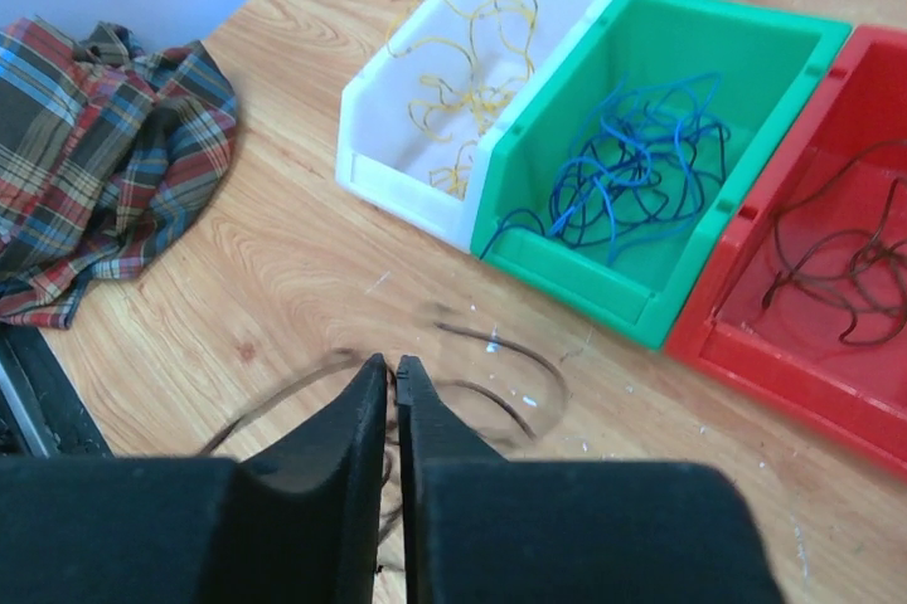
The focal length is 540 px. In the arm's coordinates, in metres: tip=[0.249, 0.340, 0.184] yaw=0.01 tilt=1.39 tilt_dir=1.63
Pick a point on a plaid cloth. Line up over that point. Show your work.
Plaid cloth: at (59, 137)
Spot straight below the gripper: (495, 484)
Gap right in the picture ≈ -0.299 m
Gap up in the picture ≈ 0.251 m
Picture right, in the arm's axes = (cos(yaw), sin(yaw)) = (cos(0.01), sin(0.01)) = (1.000, 0.010)
Picture up, in the arm's axes = (-sin(yaw), cos(yaw)) = (-0.010, 1.000)
Move = gap right × picture right + gap up × picture up = -0.299 × (1.000, 0.010) + 0.251 × (-0.010, 1.000) = (-0.302, 0.248) m
New position = tip + move = (0.249, 0.340) + (-0.302, 0.248) = (-0.053, 0.588) m
Length of the move = √((-0.302)² + 0.248²) = 0.391 m
Lined up before the move (within 0.02 m)? 0.391 ≥ 0.02, so no
